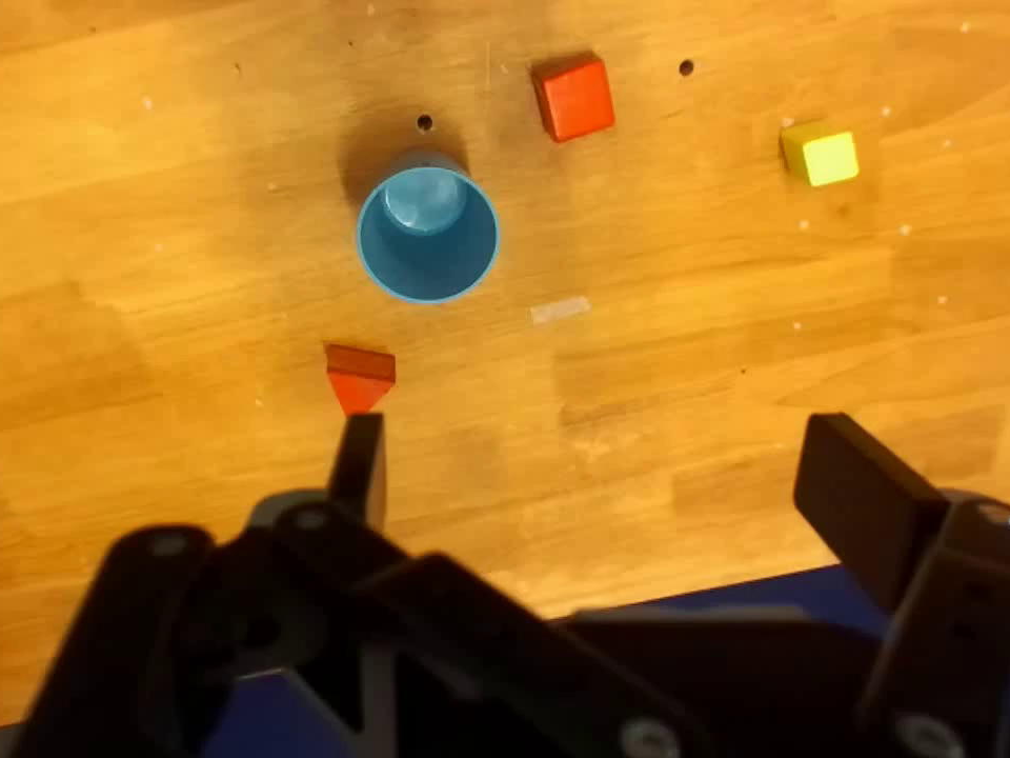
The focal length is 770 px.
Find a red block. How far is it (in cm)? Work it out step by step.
Location: (577, 114)
Edge pixels: (566, 62), (584, 134)
Size in pixels = sqrt((584 - 566)^2 + (134 - 62)^2) = 74 px
True size: about 4.3 cm
Depth = focal length * true size / size in pixels = 770 * 4.3 / 74 = 44.7 cm
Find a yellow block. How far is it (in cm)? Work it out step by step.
Location: (820, 148)
Edge pixels: (812, 122), (827, 184)
Size in pixels = sqrt((827 - 812)^2 + (184 - 122)^2) = 64 px
True size: about 4.3 cm
Depth = focal length * true size / size in pixels = 770 * 4.3 / 64 = 51.7 cm
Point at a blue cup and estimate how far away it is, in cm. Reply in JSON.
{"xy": [427, 235], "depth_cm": 52.2}
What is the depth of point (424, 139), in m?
0.504
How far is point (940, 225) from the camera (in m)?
0.554
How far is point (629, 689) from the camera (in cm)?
7.5
